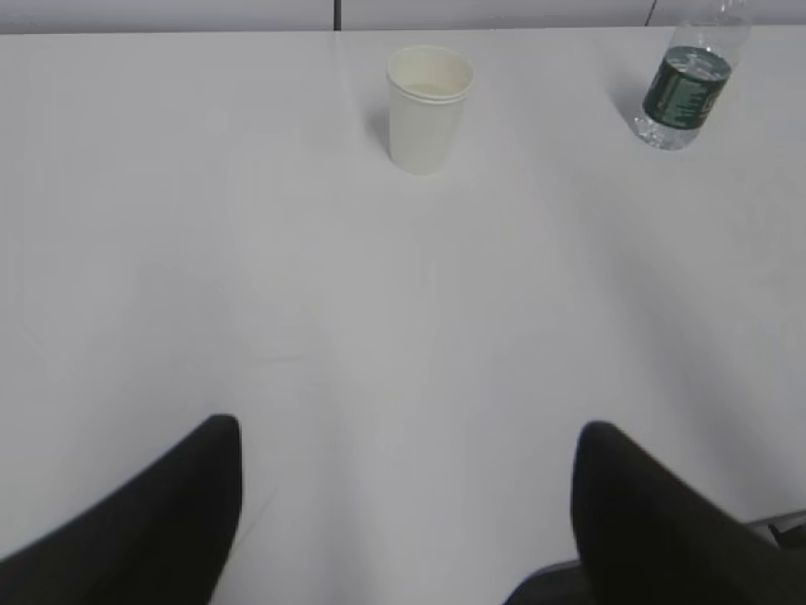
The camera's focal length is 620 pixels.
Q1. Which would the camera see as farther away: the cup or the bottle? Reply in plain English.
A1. It's the bottle.

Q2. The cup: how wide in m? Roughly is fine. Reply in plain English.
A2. Around 0.06 metres, I'd say.

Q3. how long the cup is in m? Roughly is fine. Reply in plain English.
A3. About 0.10 metres.

